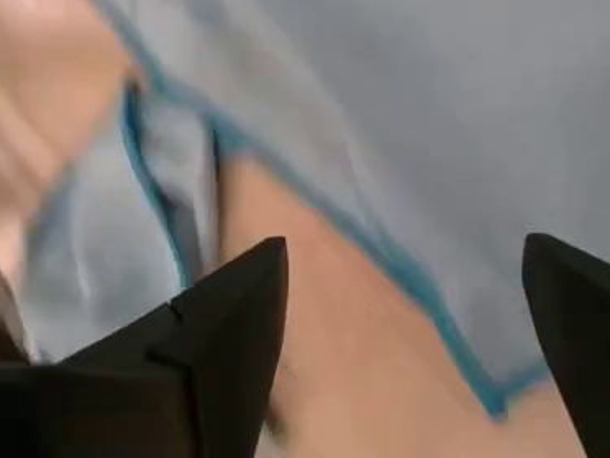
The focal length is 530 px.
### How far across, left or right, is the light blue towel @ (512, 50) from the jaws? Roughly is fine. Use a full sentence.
The arm's lateral step to align the jaws with the light blue towel @ (512, 50) is 3 centimeters right.

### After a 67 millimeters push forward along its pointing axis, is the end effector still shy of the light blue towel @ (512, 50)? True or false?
False.

